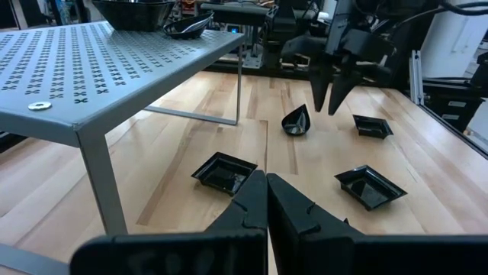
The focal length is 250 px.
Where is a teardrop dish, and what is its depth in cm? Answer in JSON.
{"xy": [296, 121], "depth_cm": 46.1}
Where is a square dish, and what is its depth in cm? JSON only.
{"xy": [223, 171], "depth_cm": 32.8}
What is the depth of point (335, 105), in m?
0.42
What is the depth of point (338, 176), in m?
0.33
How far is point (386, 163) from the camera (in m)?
0.39
